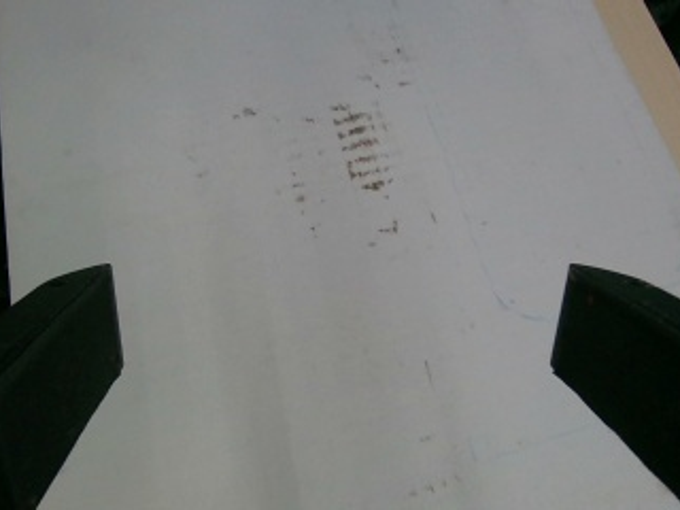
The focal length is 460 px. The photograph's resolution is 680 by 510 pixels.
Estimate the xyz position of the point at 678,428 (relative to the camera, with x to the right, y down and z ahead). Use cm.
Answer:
(5.0, 2.6, 7.4)

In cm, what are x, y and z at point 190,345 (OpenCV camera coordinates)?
(-9.0, 5.4, 26.9)

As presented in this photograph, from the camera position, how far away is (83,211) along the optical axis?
0.28 meters

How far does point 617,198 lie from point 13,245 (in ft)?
1.42

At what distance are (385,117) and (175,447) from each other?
10.48 inches

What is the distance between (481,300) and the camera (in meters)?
0.33

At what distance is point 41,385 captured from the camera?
0.06 metres

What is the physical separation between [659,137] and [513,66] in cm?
13.7

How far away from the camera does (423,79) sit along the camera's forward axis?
1.222 feet

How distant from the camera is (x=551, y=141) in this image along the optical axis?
1.259ft

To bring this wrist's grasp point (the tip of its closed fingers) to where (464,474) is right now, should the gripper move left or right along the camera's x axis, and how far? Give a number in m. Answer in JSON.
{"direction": "right", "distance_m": 0.077}

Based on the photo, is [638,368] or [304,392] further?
[304,392]

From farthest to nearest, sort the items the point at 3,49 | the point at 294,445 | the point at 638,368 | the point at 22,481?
the point at 3,49
the point at 294,445
the point at 638,368
the point at 22,481

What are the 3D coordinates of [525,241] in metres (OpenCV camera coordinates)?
(0.134, -0.010, 0.350)

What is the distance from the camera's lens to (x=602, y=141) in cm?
39.6

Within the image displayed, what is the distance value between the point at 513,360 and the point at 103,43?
359 millimetres

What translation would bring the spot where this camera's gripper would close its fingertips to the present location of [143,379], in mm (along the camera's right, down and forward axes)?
(-111, 66, 144)

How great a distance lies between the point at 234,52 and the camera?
1.107 feet

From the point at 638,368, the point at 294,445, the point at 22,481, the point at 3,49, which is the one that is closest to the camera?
the point at 22,481

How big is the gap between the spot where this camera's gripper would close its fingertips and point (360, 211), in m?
0.21

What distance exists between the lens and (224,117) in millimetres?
319

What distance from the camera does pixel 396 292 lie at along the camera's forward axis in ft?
1.02

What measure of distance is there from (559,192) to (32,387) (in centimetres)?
38.0

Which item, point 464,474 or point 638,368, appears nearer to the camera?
point 638,368

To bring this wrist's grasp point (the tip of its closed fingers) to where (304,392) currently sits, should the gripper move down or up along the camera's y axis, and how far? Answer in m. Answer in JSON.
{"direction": "down", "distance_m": 0.076}

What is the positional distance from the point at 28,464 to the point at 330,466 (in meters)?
0.23
